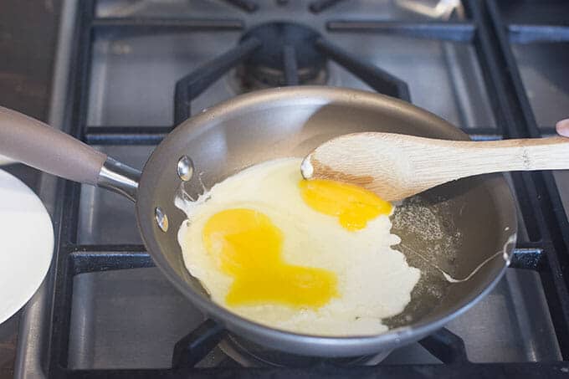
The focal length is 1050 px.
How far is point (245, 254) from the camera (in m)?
0.66
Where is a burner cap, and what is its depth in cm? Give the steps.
Position in the image: (274, 55)
Opposite edges: (245, 61), (320, 53)
Apparent size = √((320 - 245)² + (61 - 53)²) = 75 px
Real size ≈ 6.1 cm
Distance = focal length · real size / apparent size = 1050 · 6.1 / 75 = 85.4 cm
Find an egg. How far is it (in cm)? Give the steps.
Position in the image: (297, 252)
Opposite edges: (176, 203), (412, 287)
Apparent size = √((412 - 176)² + (287 - 203)²) = 251 px
Real size ≈ 15.9 cm
Distance = focal length · real size / apparent size = 1050 · 15.9 / 251 = 66.5 cm
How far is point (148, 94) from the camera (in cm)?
84.7
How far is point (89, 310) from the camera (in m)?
0.69
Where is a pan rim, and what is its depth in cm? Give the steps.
Position in the image: (299, 337)
Opposite edges: (176, 130), (443, 324)
Apparent size = √((443 - 176)² + (324 - 130)²) = 330 px
Real size ≈ 18.3 cm
Distance = focal length · real size / apparent size = 1050 · 18.3 / 330 = 58.2 cm
